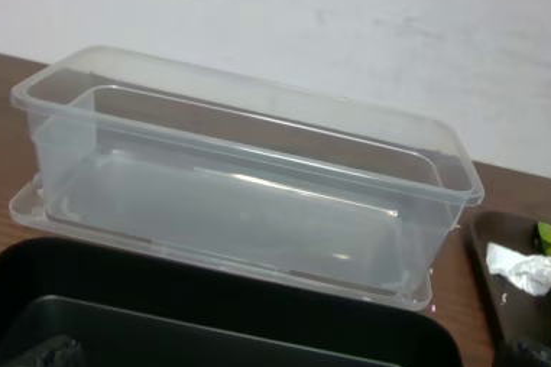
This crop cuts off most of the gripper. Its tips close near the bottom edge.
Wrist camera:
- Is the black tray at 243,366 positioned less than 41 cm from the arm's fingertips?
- yes
